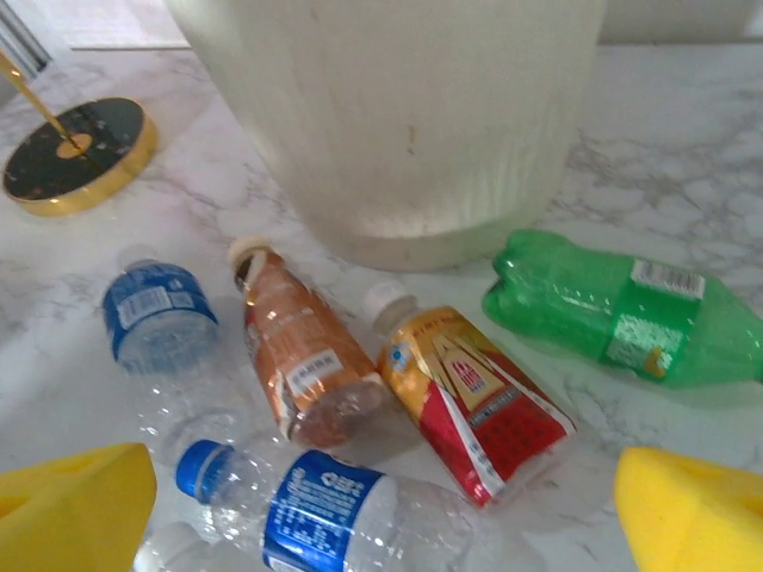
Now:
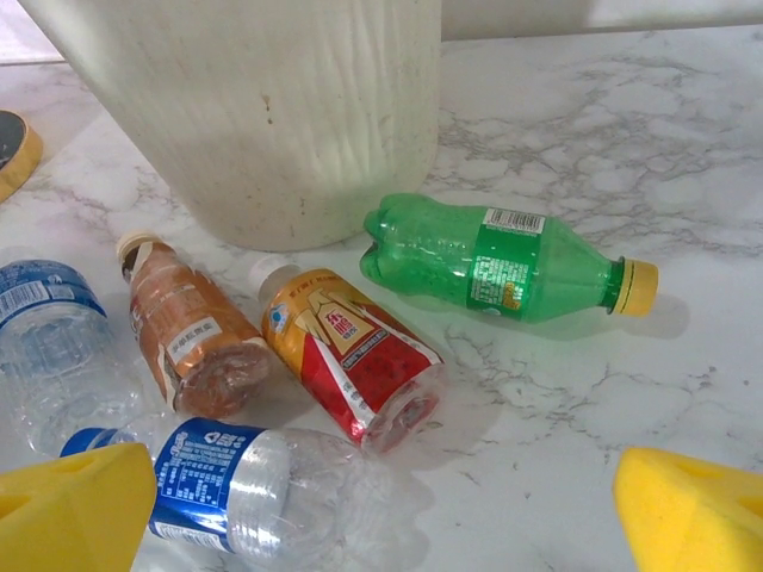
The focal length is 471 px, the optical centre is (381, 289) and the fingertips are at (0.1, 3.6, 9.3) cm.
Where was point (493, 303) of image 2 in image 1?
[632, 366]
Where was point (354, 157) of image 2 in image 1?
[487, 189]
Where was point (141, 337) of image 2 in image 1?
[257, 357]
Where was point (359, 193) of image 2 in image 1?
[484, 223]
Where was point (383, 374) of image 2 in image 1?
[513, 439]
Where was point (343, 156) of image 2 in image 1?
[477, 188]
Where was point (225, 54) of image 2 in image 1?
[380, 85]
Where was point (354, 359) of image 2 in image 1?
[483, 417]
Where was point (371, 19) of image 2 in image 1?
[533, 57]
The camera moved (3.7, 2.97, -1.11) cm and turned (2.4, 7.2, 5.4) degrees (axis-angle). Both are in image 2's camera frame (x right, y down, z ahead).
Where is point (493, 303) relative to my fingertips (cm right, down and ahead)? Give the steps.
Same point in image 1: (632, 366)
Lens distortion: small
Corrected for the turn = (632, 366) rotated by (-2.4, -7.2, -5.4) degrees = (568, 361)
Shift in x = 568 - 493 = 75 px
Pixels from centre = 568 - 381 = 187 px
Depth = (focal length * move right - pixels from centre * move ahead) / shift = (471 * 3.7 - 187 * (-1.11)) / 75 = (1742.7 - (-207.57)) / 75 = 1950.27 / 75 = 26.0 cm
Right of the camera = (x - centre x) * depth / focal length = (493 - 381) * 26.0 / 471 = 6.2 cm
Down from the camera = (y - centre y) * depth / focal length = (303 - 289) * 26.0 / 471 = 0.8 cm
Offset = (right, down, depth) - fingertips = (6.2, 0.8, 26.0) - (0.1, 3.6, 9.3) = (6.1, -2.8, 16.7) cm
Would closing now pinch that exact spot? no
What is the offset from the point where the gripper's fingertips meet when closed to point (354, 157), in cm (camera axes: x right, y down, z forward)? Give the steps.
Same point in image 1: (487, 189)
Lens distortion: small
Corrected for the turn = (487, 189) rotated by (-2.4, -7.2, -5.4) degrees = (417, 205)
Shift in x = 417 - 354 = 63 px
Pixels from centre = 417 - 381 = 36 px
Depth = (focal length * move right - pixels from centre * move ahead) / shift = (471 * 3.7 - 36 * (-1.11)) / 63 = (1742.7 - (-39.96)) / 63 = 1782.66 / 63 = 28.3 cm
Right of the camera = (x - centre x) * depth / focal length = (354 - 381) * 28.3 / 471 = -1.6 cm
Down from the camera = (y - centre y) * depth / focal length = (157 - 289) * 28.3 / 471 = -7.9 cm
Offset = (right, down, depth) - fingertips = (-1.6, -7.9, 28.3) - (0.1, 3.6, 9.3) = (-1.7, -11.5, 19.0) cm
Would closing now pinch that exact spot? no
